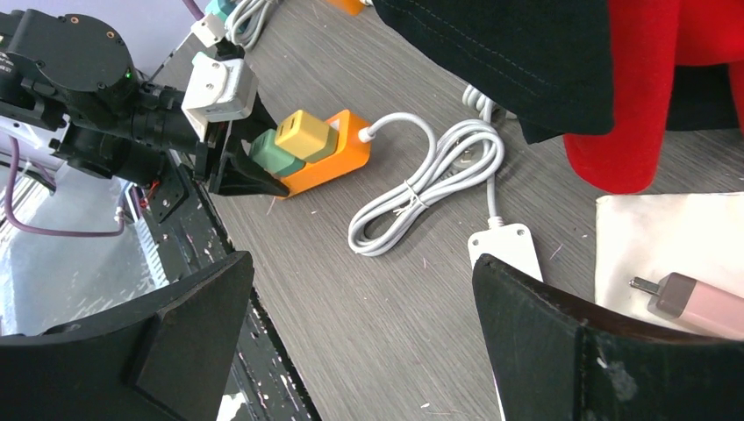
[INFO] L/R offset from the fingertips to the white cloth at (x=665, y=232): 217 mm right
[INFO] gap fingertips the orange socket strip at (x=349, y=157): 238 mm
[INFO] the pink plug from gripper fingertips: 221 mm
